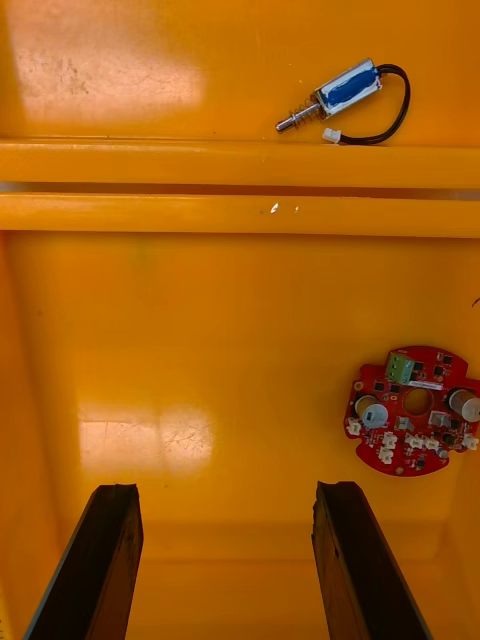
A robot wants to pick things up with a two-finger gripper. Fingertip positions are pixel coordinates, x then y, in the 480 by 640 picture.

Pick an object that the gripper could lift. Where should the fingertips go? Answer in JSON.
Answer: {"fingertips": [[309, 66], [337, 137]]}

